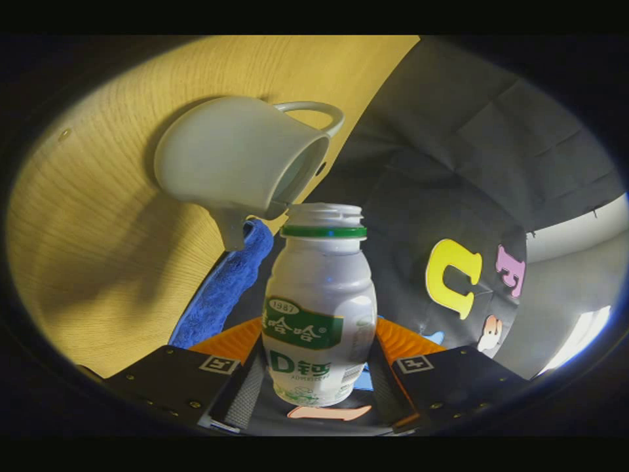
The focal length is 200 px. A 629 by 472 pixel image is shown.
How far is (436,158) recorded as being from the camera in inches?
23.30

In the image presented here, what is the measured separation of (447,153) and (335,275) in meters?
0.848

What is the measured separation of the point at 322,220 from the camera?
0.285ft

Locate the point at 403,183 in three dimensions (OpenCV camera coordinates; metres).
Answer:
(0.307, -0.212, 0.610)

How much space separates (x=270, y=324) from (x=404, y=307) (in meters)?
0.639

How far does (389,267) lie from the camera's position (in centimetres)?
62.1

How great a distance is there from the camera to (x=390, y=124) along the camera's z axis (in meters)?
0.586

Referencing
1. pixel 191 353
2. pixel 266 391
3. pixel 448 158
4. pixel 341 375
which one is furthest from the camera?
pixel 448 158

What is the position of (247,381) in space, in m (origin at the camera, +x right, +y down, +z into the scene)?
(-0.032, 0.079, 0.065)

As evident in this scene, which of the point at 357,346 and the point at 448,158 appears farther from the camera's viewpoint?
the point at 448,158

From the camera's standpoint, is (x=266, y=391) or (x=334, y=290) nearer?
(x=334, y=290)

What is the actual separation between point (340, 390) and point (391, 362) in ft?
0.185

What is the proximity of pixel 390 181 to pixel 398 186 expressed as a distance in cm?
3.2

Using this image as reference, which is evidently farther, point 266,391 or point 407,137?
point 407,137

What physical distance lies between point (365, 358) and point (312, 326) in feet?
0.185

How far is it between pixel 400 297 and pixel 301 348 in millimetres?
613

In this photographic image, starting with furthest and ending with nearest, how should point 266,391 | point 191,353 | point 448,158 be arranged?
point 448,158 > point 266,391 > point 191,353

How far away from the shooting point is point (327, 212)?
0.086 meters

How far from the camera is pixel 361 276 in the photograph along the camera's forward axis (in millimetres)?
88

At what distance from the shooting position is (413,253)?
61.8 cm

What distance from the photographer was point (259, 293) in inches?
17.43

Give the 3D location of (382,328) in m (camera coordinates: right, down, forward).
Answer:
(0.045, 0.066, 0.108)

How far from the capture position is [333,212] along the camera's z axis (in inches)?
3.40
